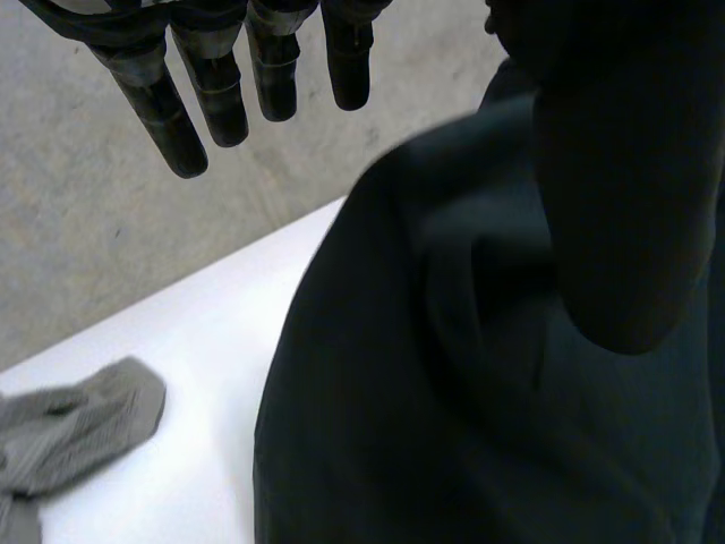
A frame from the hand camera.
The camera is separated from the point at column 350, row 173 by 0.720 m.
